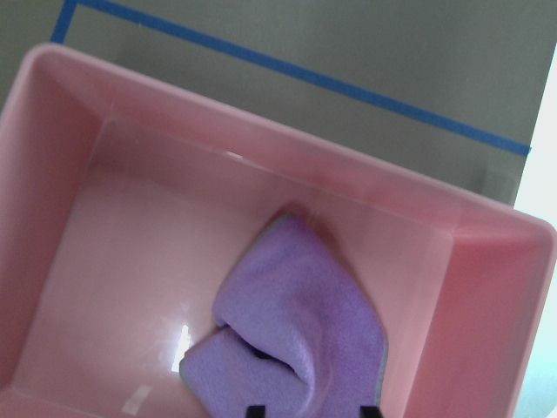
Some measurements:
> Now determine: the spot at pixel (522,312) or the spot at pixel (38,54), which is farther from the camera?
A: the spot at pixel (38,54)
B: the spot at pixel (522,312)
B
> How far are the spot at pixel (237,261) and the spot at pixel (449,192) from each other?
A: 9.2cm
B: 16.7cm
B
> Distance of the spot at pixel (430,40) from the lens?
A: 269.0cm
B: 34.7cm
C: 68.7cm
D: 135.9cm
B
